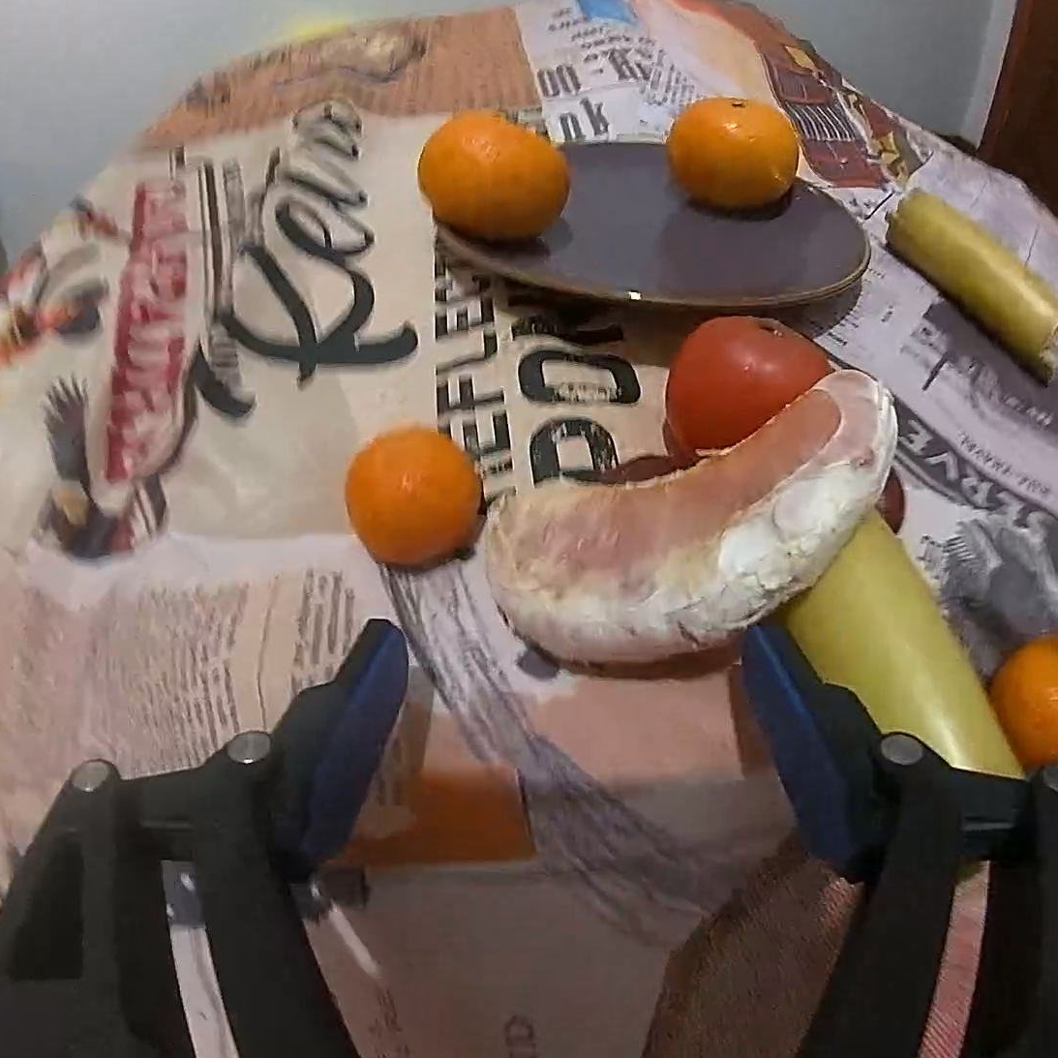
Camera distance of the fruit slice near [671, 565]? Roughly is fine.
12 cm
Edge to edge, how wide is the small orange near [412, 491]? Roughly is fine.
4 cm
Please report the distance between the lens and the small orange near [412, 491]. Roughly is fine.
15 cm
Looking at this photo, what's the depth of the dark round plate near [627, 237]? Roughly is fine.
25 cm
